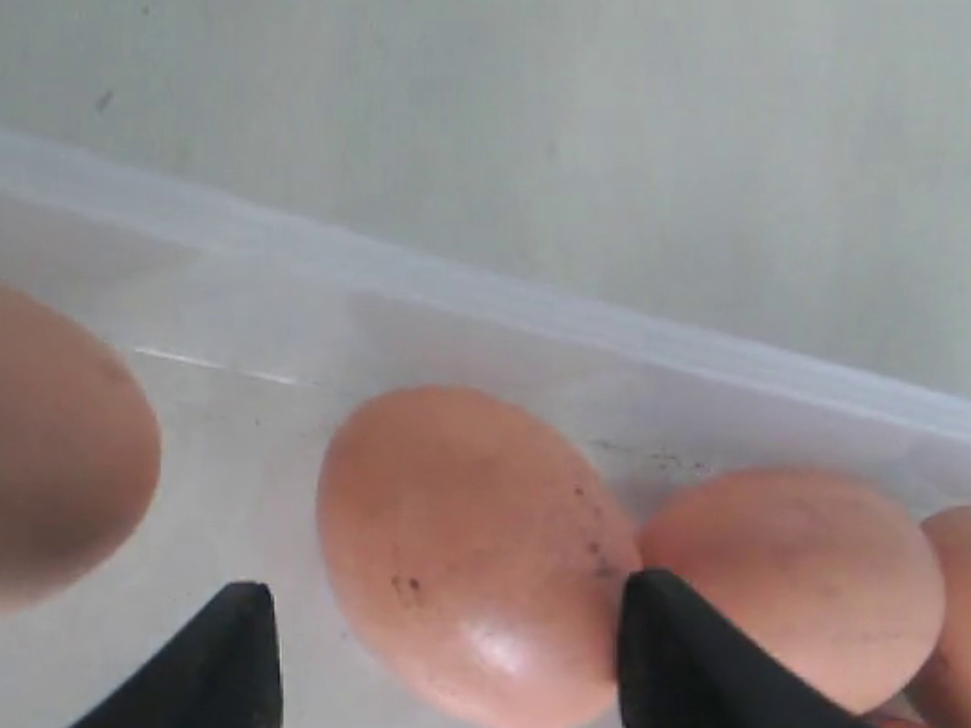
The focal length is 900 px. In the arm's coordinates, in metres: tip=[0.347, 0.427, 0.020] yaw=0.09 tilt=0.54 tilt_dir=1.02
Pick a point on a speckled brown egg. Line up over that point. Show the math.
Speckled brown egg: at (814, 564)
Spot straight below the gripper: (447, 645)
Gap right in the picture ≈ 0.058 m
Gap up in the picture ≈ 0.010 m
Picture right, in the arm's axes = (cos(yaw), sin(yaw)) = (cos(0.09), sin(0.09)) = (0.996, 0.090)
Picture up, in the arm's axes = (-sin(yaw), cos(yaw)) = (-0.090, 0.996)
Move = gap right × picture right + gap up × picture up = 0.058 × (0.996, 0.090) + 0.010 × (-0.090, 0.996) = (0.057, 0.015) m
Goal = tip + move = (0.347, 0.427) + (0.057, 0.015) = (0.404, 0.442) m
Distance to move = √(0.057² + 0.015²) = 0.059 m
Lined up to begin with (within 0.02 m)? 0.059 ≥ 0.02, so no
